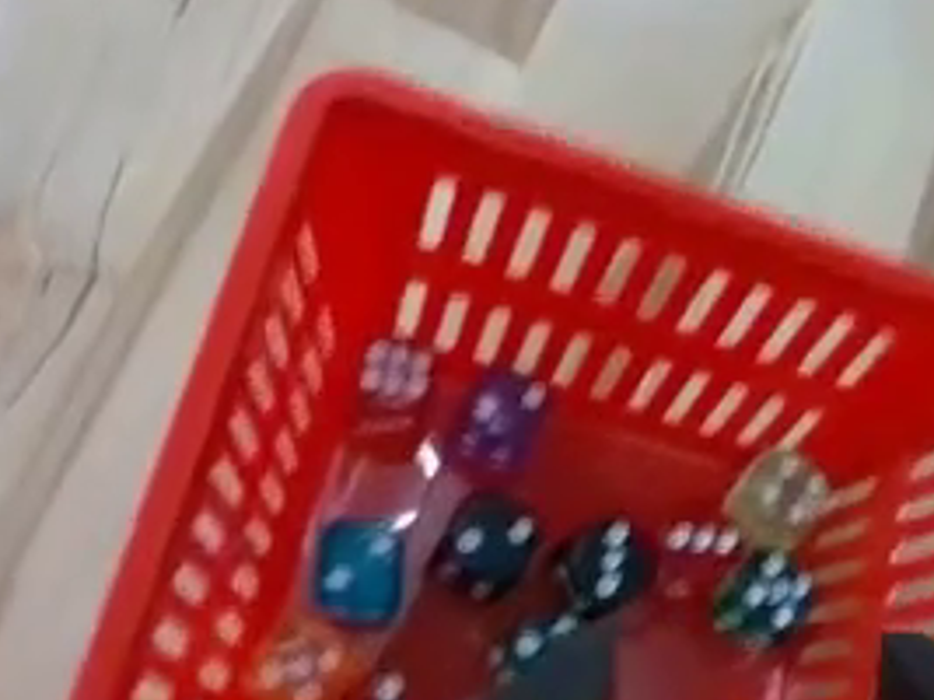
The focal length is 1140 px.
- the blue die located at [362, 547] depth estimate: 0.178 m
- the black die located at [484, 551] width, estimated: 0.014 m
- camera-to-purple die located at [494, 442] distance: 0.191 m
- depth reading for the red basket located at [725, 337]: 0.183 m
